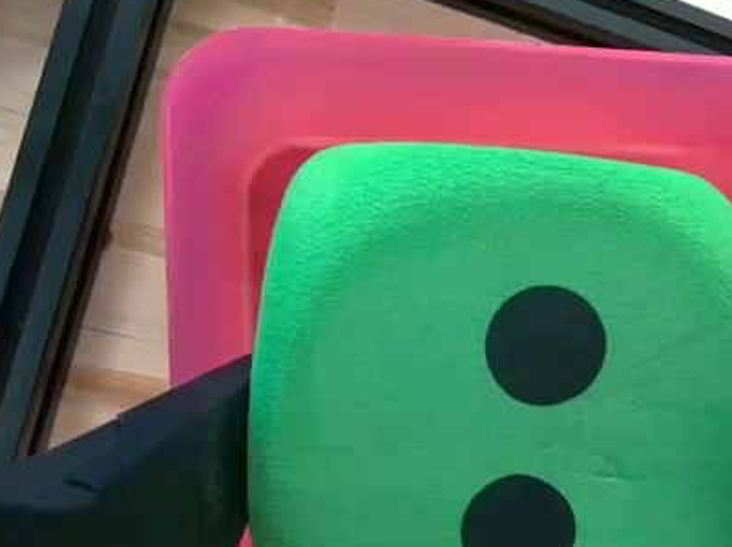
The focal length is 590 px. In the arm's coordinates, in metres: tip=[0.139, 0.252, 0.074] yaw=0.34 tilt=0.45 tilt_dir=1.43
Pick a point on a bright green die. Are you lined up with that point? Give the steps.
Bright green die: pixel (515, 350)
Spot straight below the gripper: (501, 367)
Gap right in the image ≈ -0.006 m, after correcting for the viewing angle (in raw pixels, the point is right of the landing spot)
Gap up in the image ≈ 0.006 m
Image right, in the arm's axes = (cos(yaw), sin(yaw)) = (cos(0.34), sin(0.34)) = (0.943, 0.333)
Image up, in the arm's axes = (-sin(yaw), cos(yaw)) = (-0.333, 0.943)
Move = gap right · image right + gap up · image up = -0.006 · (0.943, 0.333) + 0.006 · (-0.333, 0.943) = (-0.008, 0.004) m
New position = tip + move = (0.139, 0.252) + (-0.008, 0.004) = (0.131, 0.256) m
Distance to move = √((-0.008)² + 0.004²) = 0.009 m
Lined up (within 0.02 m)? 0.009 < 0.02, so yes
